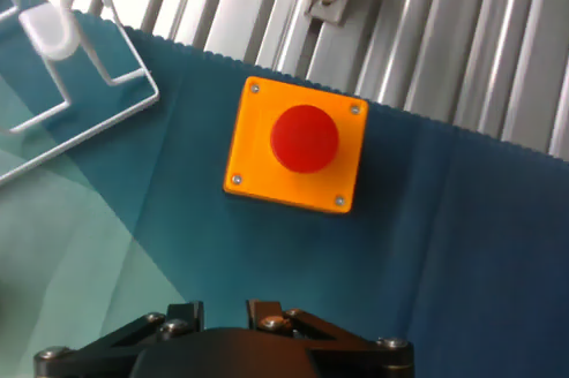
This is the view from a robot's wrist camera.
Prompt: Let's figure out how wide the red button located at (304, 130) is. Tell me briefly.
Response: 38 mm, roughly.

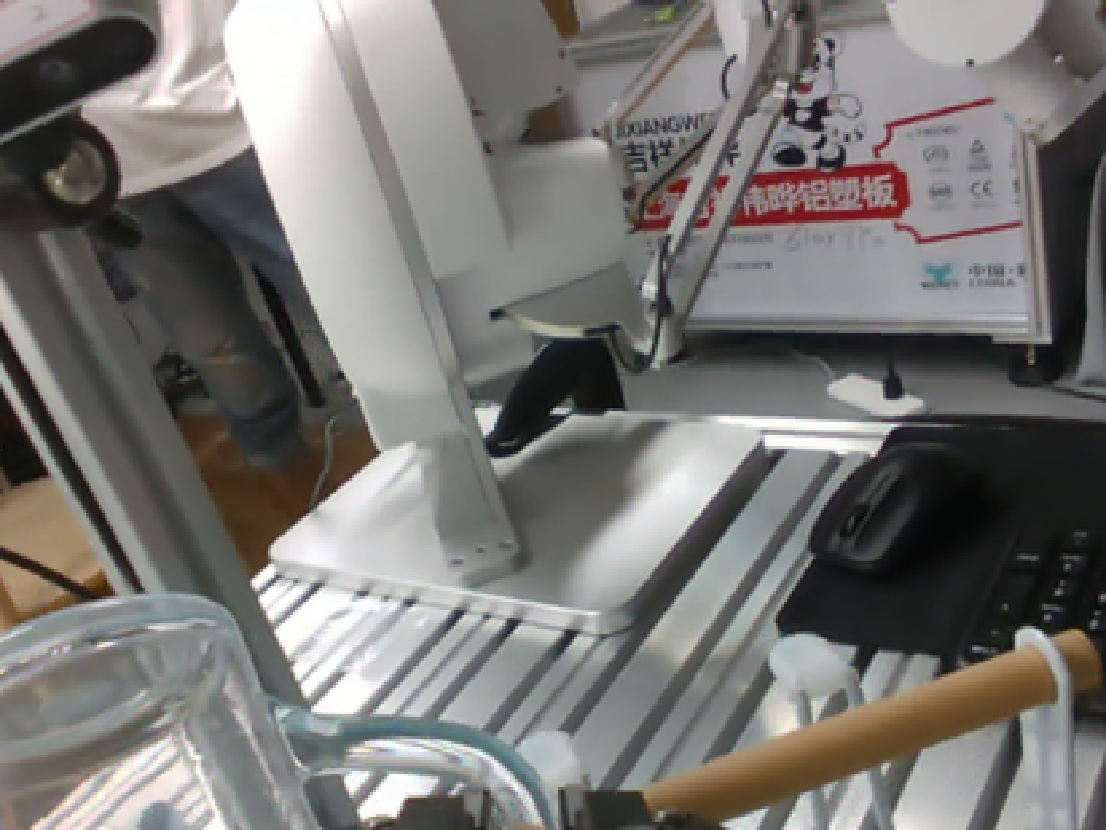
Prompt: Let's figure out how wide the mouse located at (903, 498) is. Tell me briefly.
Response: 57 mm, roughly.

